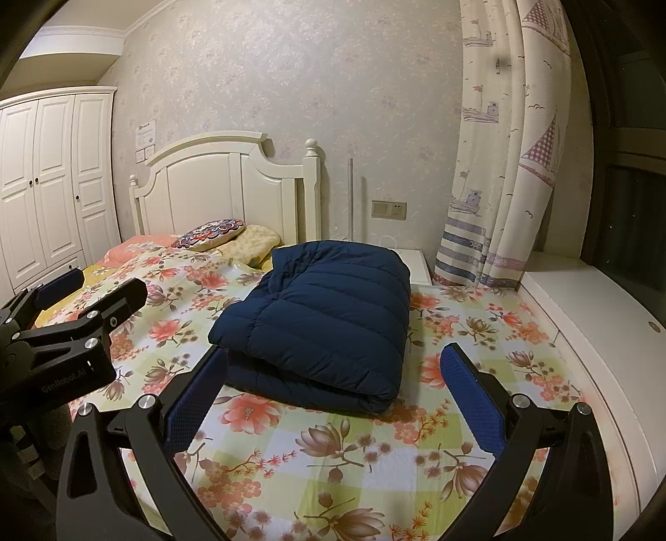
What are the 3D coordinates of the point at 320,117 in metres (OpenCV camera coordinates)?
(-0.075, -0.796, 1.126)

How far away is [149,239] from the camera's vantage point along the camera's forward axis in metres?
1.449

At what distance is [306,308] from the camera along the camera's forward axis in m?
0.324

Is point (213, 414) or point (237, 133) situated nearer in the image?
point (213, 414)

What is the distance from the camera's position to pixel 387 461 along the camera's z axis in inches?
8.92

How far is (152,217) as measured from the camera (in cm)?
154.3

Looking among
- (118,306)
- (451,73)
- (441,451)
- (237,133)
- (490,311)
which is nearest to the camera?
(118,306)

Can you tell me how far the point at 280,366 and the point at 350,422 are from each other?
0.370 ft

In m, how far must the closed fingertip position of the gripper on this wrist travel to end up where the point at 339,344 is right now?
0.162

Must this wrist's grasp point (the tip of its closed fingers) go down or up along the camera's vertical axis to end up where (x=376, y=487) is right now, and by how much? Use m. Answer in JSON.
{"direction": "down", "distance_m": 0.185}

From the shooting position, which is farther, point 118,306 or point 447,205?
point 447,205

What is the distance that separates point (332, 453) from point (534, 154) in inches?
25.77

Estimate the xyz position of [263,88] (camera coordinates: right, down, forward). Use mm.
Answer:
(-394, -1028, 1103)

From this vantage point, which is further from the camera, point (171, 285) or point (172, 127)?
point (172, 127)

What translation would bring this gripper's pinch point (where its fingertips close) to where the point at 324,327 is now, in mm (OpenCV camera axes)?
(-14, 25, 171)

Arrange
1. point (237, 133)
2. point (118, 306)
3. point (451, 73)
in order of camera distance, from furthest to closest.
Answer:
1. point (237, 133)
2. point (451, 73)
3. point (118, 306)

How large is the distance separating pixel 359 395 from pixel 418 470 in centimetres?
11.8

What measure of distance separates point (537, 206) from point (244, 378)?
2.186 feet

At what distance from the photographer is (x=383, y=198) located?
1232mm

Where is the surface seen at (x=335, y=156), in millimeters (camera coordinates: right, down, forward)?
(3, -597, 1194)

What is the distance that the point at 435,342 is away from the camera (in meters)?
0.417

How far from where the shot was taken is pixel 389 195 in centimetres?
122.0

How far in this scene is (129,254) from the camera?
1.183 meters

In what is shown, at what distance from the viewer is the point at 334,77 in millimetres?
1021

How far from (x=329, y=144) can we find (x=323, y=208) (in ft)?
1.116

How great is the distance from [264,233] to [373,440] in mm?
1185

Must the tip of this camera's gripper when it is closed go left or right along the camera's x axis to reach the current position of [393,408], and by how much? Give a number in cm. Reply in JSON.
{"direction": "right", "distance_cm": 7.6}
